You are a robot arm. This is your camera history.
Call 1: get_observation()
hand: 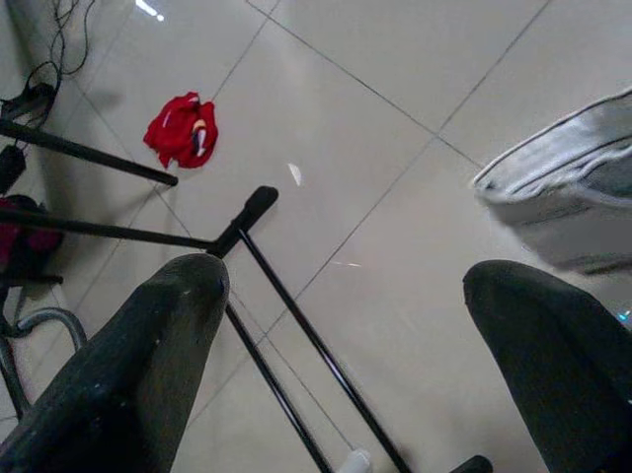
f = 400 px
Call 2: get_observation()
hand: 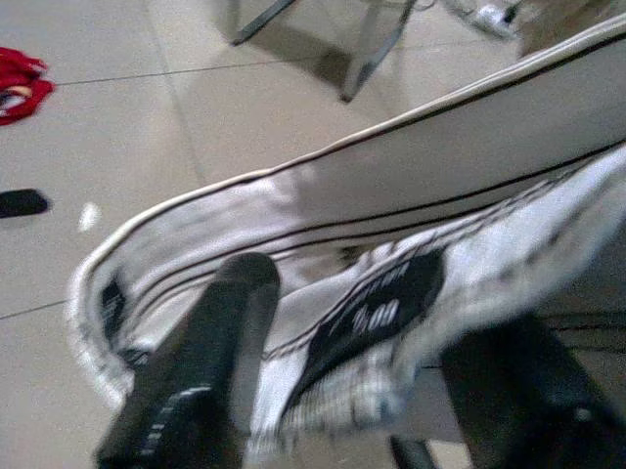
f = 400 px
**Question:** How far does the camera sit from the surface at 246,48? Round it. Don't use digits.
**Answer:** one hundred eight centimetres

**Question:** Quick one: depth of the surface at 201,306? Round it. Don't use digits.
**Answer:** seven centimetres

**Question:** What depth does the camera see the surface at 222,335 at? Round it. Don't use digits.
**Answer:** six centimetres

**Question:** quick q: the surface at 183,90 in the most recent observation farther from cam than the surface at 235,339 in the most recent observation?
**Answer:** yes

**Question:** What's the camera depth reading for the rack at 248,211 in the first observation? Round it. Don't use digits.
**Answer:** ninety-three centimetres

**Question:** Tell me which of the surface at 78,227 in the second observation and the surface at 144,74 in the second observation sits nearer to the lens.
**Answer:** the surface at 78,227 in the second observation

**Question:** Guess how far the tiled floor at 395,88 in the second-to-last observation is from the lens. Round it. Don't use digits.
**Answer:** eighty-three centimetres

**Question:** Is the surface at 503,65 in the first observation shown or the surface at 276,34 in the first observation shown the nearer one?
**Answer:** the surface at 503,65 in the first observation shown

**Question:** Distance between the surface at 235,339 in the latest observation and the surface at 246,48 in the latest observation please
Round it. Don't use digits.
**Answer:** one hundred sixteen centimetres

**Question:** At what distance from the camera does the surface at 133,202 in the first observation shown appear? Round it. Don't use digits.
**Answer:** one hundred eighteen centimetres

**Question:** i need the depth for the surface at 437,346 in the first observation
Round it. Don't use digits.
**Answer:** seventy-five centimetres

